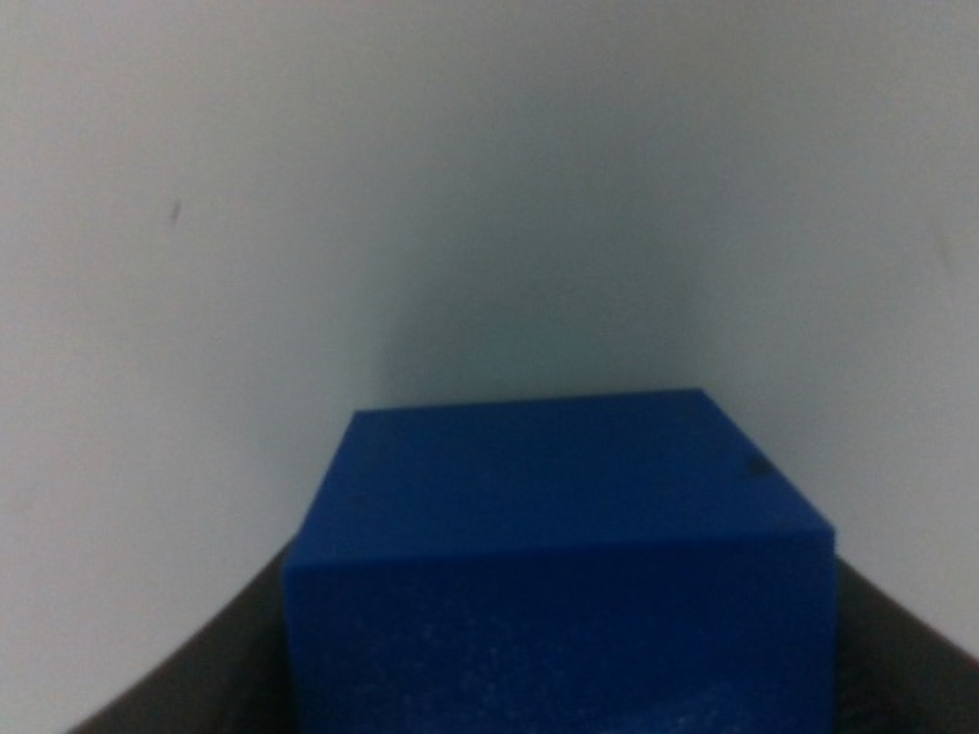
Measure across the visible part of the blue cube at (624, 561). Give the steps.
Real size ≈ 5.5 cm
Edge pixels: (284, 561), (833, 561)
Size in pixels = 833 − 284 = 549 px
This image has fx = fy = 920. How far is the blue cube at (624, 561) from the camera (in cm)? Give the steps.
Depth = focal length × real size / size in pixels = 920 × 5.5 / 549 = 9.2 cm
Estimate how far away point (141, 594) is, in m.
0.154
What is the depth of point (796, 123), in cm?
13.9
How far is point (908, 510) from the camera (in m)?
0.154
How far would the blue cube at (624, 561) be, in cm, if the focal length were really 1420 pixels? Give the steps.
Depth = focal length × real size / size in pixels = 1420 × 5.5 / 549 = 14.2 cm
